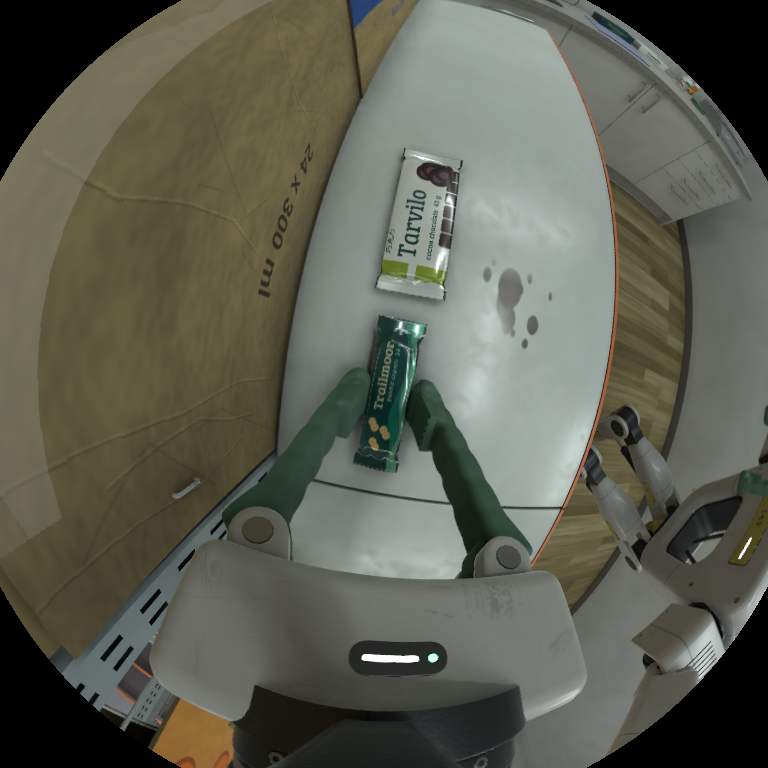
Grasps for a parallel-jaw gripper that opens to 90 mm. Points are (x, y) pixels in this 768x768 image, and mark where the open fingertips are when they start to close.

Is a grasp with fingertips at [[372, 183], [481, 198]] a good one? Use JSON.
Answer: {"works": true}

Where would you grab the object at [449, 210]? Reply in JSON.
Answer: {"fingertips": [[378, 208], [467, 225]]}

